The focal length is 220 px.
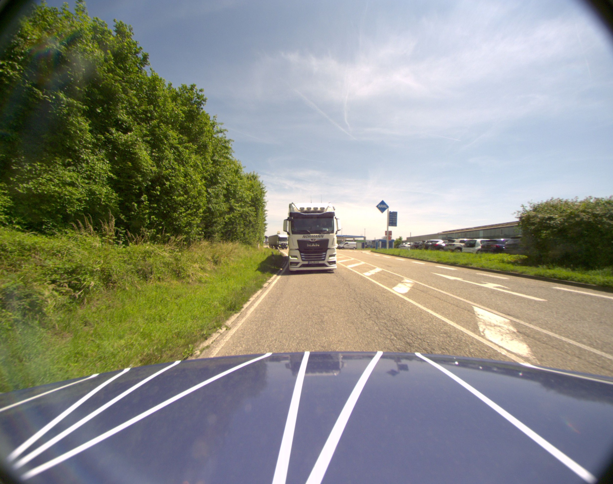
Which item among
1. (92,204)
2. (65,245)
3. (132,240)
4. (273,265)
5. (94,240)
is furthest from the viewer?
(273,265)

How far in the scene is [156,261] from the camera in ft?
22.7

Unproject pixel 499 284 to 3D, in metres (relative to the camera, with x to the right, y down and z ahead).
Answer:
(7.33, 1.52, 8.24)

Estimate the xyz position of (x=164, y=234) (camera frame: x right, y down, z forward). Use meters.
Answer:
(-5.31, -0.35, 8.00)

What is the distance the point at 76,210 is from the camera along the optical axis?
5711mm

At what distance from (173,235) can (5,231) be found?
4.12 meters

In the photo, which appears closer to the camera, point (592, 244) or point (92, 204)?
point (92, 204)

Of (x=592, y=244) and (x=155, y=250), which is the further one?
(x=592, y=244)

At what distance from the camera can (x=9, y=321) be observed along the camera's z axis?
3241mm

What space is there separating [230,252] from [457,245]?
1974 cm

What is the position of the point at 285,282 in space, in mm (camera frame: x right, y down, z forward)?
(-982, 1661, 9455)

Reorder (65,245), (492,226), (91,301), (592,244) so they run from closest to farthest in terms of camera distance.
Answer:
1. (91,301)
2. (65,245)
3. (592,244)
4. (492,226)

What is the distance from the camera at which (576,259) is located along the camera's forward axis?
879cm

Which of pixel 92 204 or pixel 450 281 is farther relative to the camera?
pixel 450 281

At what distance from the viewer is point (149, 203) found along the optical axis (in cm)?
721

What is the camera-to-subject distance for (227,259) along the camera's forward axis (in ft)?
41.1

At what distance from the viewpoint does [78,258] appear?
433 cm

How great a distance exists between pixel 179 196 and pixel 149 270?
291 cm

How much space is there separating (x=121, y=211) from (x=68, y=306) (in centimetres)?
380

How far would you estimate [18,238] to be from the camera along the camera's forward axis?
4.90 metres

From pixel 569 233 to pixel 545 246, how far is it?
1.00m

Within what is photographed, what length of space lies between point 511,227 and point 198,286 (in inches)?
1638

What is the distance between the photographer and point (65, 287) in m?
4.24
